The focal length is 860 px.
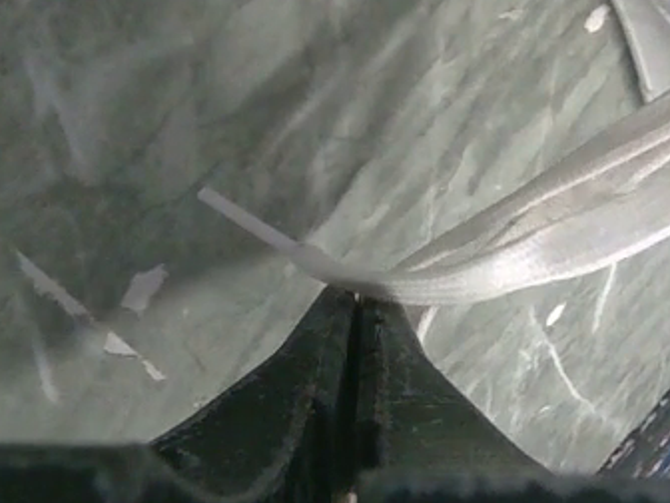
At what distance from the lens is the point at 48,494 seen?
0.035 metres

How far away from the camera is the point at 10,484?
0.116 feet

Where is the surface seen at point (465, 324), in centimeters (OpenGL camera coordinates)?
(3.3, -1.8, -21.6)

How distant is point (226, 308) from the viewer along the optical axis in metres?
0.157

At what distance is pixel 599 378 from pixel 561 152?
12.3 cm

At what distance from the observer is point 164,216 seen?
0.449ft

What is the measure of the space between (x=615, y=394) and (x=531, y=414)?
6.0 centimetres

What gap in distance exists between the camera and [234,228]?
14.8 centimetres

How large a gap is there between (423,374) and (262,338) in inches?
2.77

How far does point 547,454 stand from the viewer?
0.303m

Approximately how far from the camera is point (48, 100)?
0.114m

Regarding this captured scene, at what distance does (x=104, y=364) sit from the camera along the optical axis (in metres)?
0.146

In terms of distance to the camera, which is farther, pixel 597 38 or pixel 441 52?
pixel 597 38

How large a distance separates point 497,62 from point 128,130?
79mm

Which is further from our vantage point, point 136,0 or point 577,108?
point 577,108

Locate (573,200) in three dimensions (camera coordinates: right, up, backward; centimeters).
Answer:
(3.8, 0.8, -13.5)

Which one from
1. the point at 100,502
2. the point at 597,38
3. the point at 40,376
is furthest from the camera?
the point at 597,38

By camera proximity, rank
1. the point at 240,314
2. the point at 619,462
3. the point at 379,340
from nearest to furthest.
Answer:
the point at 379,340
the point at 240,314
the point at 619,462

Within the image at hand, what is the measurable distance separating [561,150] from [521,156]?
0.051 feet

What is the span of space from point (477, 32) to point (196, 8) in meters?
0.062

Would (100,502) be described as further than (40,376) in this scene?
No

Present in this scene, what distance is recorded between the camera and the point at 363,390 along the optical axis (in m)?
0.099

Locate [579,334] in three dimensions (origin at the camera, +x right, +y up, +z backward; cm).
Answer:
(7.7, -2.6, -26.8)
